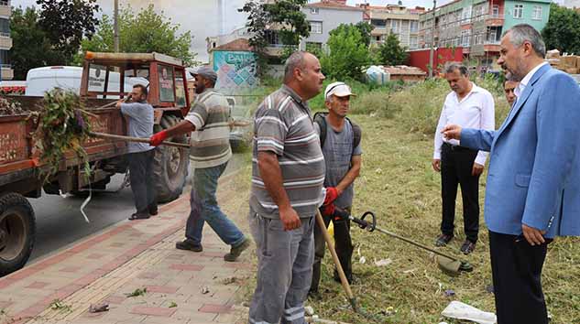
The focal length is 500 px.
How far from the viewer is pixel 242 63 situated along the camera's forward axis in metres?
4.02

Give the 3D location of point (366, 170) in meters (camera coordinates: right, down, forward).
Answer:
(1.29, 0.15, 8.52)

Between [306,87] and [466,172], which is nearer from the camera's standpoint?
[306,87]

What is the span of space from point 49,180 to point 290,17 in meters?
3.15

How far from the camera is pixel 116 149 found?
626 cm

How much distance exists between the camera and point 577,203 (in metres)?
2.41

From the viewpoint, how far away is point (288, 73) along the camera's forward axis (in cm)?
275

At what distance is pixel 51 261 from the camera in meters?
4.54

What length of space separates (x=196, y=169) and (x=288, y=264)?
2.00m

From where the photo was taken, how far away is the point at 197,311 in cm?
342

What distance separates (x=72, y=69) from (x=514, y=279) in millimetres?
7358

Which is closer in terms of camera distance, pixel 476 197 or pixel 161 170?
pixel 476 197

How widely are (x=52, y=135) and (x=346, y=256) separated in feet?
8.71

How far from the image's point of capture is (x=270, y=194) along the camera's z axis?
2592 mm

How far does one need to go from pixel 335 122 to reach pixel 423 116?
367 inches

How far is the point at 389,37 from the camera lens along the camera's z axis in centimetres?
5050

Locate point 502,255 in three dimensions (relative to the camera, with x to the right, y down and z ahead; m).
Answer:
(1.09, 0.48, 2.58)

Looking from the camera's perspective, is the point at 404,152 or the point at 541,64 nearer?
the point at 541,64

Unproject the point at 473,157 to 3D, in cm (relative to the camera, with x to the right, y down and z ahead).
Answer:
(164, -4, 450)

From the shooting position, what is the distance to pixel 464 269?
4.28 m

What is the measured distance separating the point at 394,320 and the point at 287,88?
1.71 metres

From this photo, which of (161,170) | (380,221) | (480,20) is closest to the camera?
(380,221)

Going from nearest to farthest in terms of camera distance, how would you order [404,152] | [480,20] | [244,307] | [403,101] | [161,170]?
1. [244,307]
2. [161,170]
3. [404,152]
4. [403,101]
5. [480,20]
